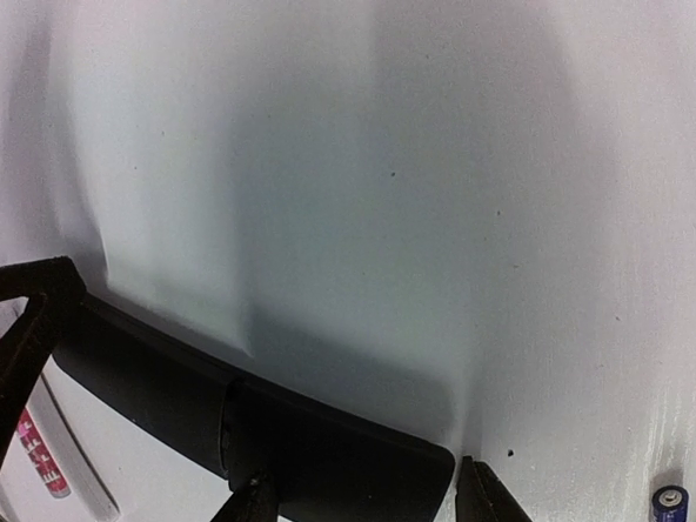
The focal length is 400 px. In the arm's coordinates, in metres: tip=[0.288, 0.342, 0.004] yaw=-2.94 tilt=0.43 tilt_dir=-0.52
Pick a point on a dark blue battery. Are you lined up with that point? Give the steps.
Dark blue battery: at (670, 502)
Where the gripper would land: (365, 488)
Offset right in the picture ≈ 0.080 m
Offset up in the picture ≈ 0.000 m
Picture right, in the arm's axes = (cos(yaw), sin(yaw)) = (cos(-2.94), sin(-2.94)) = (-0.980, -0.200)
Picture up, in the arm's axes = (-sin(yaw), cos(yaw)) = (0.200, -0.980)
Move = offset right × picture right + offset up × picture up = 0.080 × (-0.980, -0.200) + 0.000 × (0.200, -0.980) = (-0.078, -0.016) m
New position = tip + move = (0.288, 0.342) + (-0.078, -0.016) = (0.210, 0.326) m
Distance to move = √((-0.078)² + (-0.016)²) = 0.080 m
Lined up (within 0.02 m)? 0.080 ≥ 0.02, so no
